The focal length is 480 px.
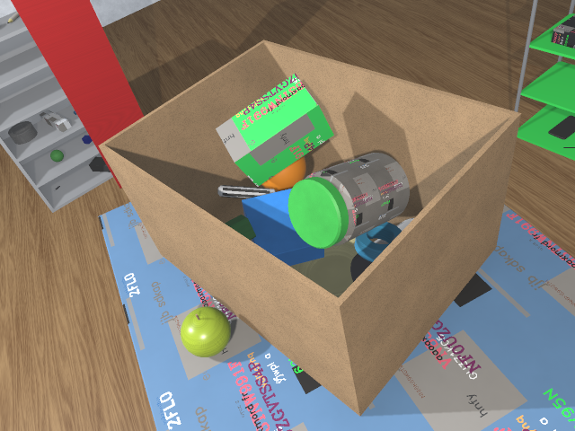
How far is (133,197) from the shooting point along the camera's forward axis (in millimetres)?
657

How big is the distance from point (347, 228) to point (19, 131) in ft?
7.063

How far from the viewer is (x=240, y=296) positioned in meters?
0.585

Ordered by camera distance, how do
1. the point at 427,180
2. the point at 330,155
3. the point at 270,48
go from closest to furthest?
the point at 427,180 → the point at 270,48 → the point at 330,155

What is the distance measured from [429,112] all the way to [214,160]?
0.339 metres

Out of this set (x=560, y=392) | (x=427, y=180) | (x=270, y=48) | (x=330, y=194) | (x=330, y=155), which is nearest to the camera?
(x=330, y=194)

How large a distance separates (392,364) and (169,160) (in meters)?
0.411

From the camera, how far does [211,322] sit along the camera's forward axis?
597 mm

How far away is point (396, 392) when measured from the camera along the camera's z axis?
0.551 m

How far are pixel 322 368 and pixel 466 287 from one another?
23.1cm

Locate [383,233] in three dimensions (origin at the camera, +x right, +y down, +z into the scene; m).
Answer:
(0.112, 0.020, 0.566)

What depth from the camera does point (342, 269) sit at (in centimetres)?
67.7

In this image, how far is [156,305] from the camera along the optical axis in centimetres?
70.2

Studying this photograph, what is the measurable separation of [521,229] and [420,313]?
242 millimetres

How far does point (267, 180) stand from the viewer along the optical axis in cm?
69.6

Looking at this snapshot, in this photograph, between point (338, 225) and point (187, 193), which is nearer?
point (338, 225)

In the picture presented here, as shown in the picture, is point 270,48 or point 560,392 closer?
point 560,392

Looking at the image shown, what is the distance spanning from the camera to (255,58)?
0.738 meters

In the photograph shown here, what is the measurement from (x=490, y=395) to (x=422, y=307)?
0.389 feet

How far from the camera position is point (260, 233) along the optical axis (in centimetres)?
59.5

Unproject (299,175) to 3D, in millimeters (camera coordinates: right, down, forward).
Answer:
(17, -58, 696)

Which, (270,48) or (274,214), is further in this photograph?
(270,48)

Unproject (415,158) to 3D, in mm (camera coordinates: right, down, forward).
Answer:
(174, -78, 658)
